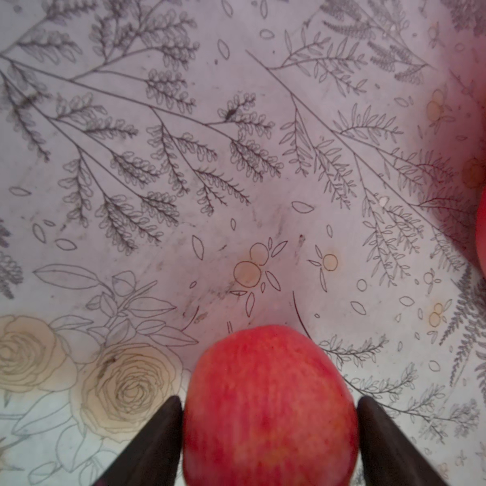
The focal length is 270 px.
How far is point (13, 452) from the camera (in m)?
0.100
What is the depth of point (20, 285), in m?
0.097
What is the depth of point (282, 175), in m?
0.125
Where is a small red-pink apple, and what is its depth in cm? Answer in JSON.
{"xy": [270, 427], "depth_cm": 7.1}
